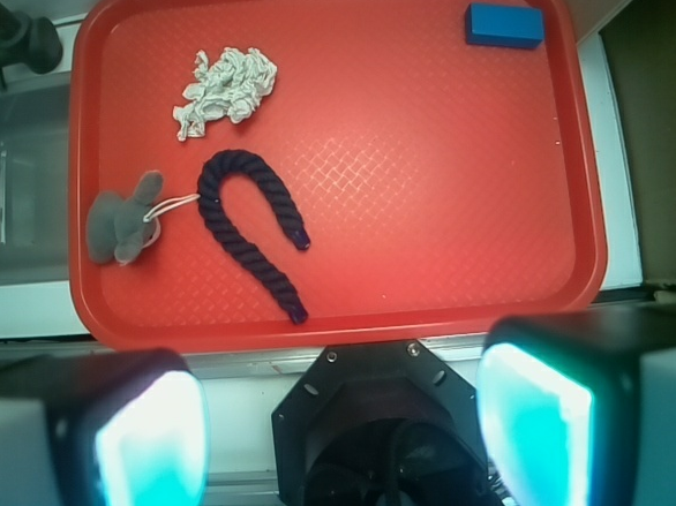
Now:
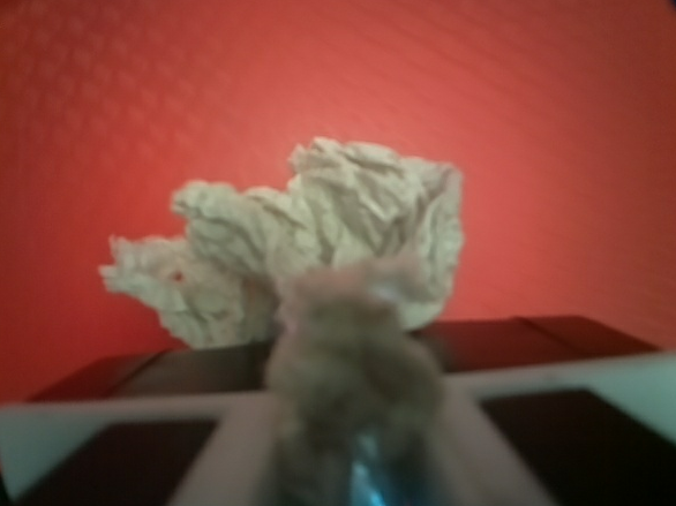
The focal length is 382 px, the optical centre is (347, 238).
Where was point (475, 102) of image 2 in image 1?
[356, 73]
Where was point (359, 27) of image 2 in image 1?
[317, 38]
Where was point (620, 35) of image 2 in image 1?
[435, 57]
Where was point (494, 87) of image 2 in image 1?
[366, 69]
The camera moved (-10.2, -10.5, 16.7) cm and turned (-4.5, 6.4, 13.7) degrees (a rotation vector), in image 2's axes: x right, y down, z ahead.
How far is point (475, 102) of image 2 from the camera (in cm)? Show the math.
Match in image 1: (356, 73)
Lens distortion: small
Corrected for the turn = (356, 73) rotated by (4.5, -6.4, -13.7) degrees = (268, 42)
Disparity in x = 268 - 475 = -207 px
Pixels from centre = 268 - 347 = -79 px
Depth = (focal length · move right - pixels from centre · move ahead) / disparity = (382 · (-10.2) - (-79) · 16.7) / (-207) = (-3896.4 - (-1319.3)) / (-207) = -2577.1 / (-207) = 12.4 cm
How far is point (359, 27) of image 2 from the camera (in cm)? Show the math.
Match in image 1: (317, 38)
Lens distortion: small
Corrected for the turn = (317, 38) rotated by (4.5, -6.4, -13.7) degrees = (218, 12)
Disparity in x = 218 - 359 = -141 px
Pixels from centre = 218 - 347 = -129 px
Depth = (focal length · move right - pixels from centre · move ahead) / disparity = (382 · (-10.2) - (-129) · 16.7) / (-141) = (-3896.4 - (-2154.3)) / (-141) = -1742.1 / (-141) = 12.4 cm
